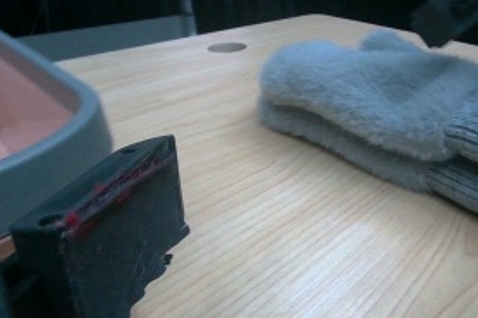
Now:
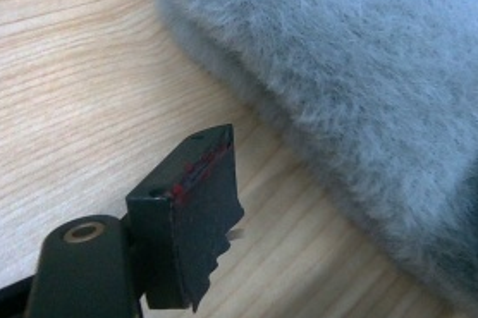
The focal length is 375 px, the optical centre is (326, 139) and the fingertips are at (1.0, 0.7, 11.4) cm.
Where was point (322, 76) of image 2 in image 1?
[339, 96]
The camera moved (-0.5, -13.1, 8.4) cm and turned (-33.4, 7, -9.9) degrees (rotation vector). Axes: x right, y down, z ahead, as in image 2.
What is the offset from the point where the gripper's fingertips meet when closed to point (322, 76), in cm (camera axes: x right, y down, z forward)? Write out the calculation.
In image 1: (339, 96)
Lens distortion: small
With the camera's turn undone = (339, 96) rotated by (33.4, -7, 9.9) degrees = (321, -175)
Disparity in y = -175 - 76 = -251 px
Pixels from centre = -175 - 139 = -314 px
Depth = (focal length * move down - pixels from centre * move ahead) / disparity = (375 * (-13.1) - (-314) * 8.4) / (-251) = (-4912.5 - (-2637.6)) / (-251) = -2274.9 / (-251) = 9.1 cm
Right of the camera = (x - centre x) * depth / focal length = (322 - 326) * 9.1 / 375 = -0.1 cm
Down from the camera = (y - centre y) * depth / focal length = (76 - 139) * 9.1 / 375 = -1.5 cm
From the fingertips = (right, down, depth) - fingertips = (-0.1, -1.5, 9.1) - (1.0, 0.7, 11.4) = (-1.1, -2.2, -2.3) cm
If I closed now, would that point be between the fingertips? no
